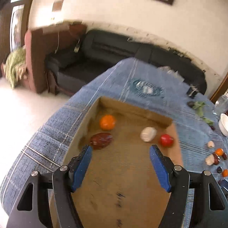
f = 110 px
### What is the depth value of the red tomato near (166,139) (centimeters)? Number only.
22

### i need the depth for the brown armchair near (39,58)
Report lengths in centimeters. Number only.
92

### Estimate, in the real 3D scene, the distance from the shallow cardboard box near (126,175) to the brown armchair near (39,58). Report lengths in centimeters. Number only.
141

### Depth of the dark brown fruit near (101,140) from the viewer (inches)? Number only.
8

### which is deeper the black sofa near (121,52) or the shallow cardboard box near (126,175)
black sofa

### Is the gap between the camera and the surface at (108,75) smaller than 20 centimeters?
No

